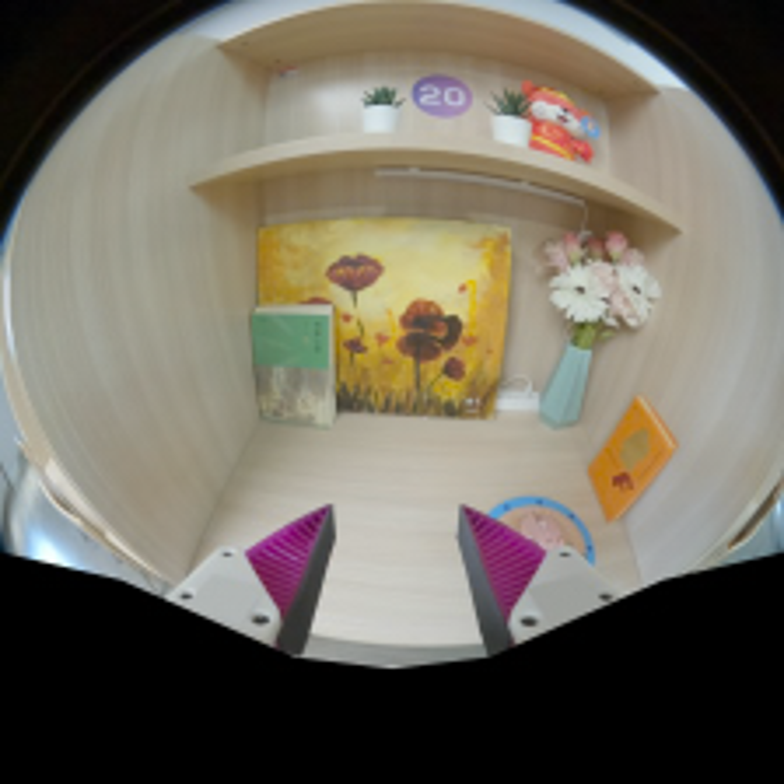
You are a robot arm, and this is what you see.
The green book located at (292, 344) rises 23.4 cm from the shelf.
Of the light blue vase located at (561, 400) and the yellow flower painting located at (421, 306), the light blue vase is less tall.
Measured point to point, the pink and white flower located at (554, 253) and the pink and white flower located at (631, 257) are 15.5 cm apart.
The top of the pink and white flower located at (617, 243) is 43.7 cm above the shelf.
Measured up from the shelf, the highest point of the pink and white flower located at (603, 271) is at 37.2 cm.
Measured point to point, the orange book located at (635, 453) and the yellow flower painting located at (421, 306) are 46.9 cm apart.
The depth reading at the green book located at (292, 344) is 56.4 cm.
